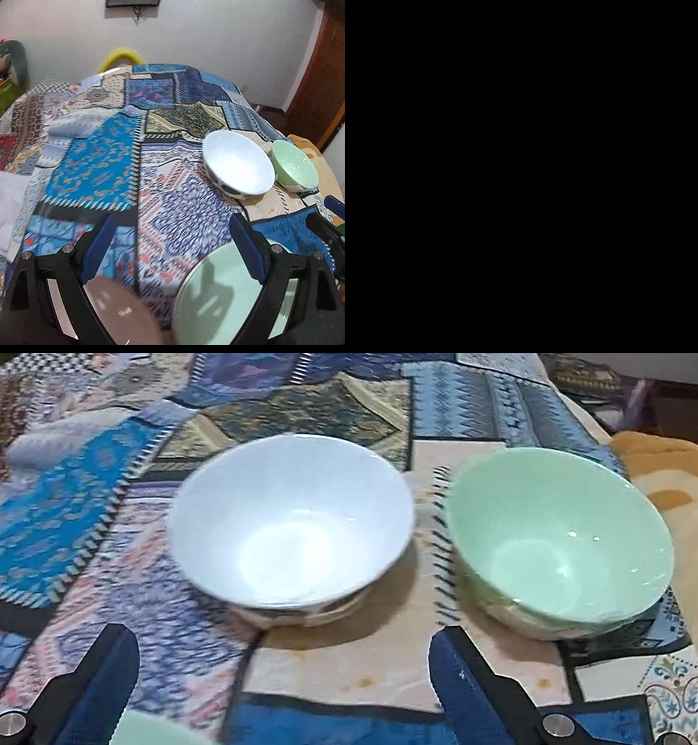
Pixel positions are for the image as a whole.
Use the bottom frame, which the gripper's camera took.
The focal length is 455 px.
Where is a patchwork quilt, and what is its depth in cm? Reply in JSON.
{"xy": [353, 363], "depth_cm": 51.0}
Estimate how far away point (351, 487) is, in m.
0.292
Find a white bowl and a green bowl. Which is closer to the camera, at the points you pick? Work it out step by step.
White bowl: at (290, 531), depth ≈ 30.6 cm
Green bowl: at (559, 534), depth ≈ 25.6 cm
Depths: 25.6 < 30.6
Closer to the camera: green bowl
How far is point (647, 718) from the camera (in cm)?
15.0
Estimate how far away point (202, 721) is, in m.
0.197
